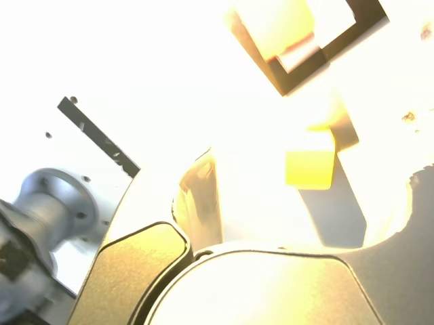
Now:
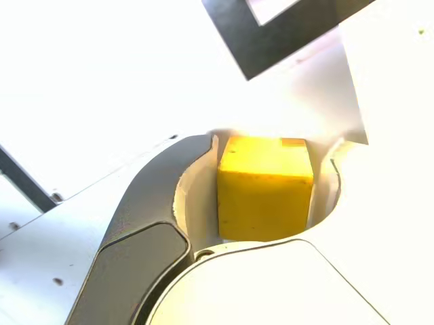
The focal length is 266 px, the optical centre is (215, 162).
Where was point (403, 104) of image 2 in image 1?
[371, 103]
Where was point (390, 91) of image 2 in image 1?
[362, 97]
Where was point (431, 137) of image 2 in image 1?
[390, 118]
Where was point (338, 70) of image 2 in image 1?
[332, 89]
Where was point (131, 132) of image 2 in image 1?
[215, 138]
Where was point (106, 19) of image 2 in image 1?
[200, 78]
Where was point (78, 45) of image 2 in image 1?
[183, 93]
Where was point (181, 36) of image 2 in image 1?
[243, 82]
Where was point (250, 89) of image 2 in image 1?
[284, 106]
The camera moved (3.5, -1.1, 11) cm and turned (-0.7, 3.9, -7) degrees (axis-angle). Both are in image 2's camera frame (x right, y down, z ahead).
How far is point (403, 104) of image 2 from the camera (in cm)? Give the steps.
In image 1: (371, 103)
Lens distortion: small
Without the rotation = (371, 103) rotated by (0.7, -3.9, 7) degrees = (354, 120)
Disparity in x = 354 − 403 = -49 px
Pixels from centre = 354 − 215 = 139 px
Depth = (focal length × move right − pixels from centre × move ahead) / disparity = (266 × 3.5 − 139 × 11) / (-49) = (931 − 1529) / (-49) = -598 / (-49) = 12.2 cm
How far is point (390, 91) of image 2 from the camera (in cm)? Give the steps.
In image 1: (362, 97)
Lens distortion: small
Without the rotation = (362, 97) rotated by (0.7, -3.9, 7) degrees = (346, 113)
Disparity in x = 346 − 390 = -44 px
Pixels from centre = 346 − 215 = 131 px
Depth = (focal length × move right − pixels from centre × move ahead) / disparity = (266 × 3.5 − 131 × 11) / (-44) = (931 − 1441) / (-44) = -510 / (-44) = 11.6 cm
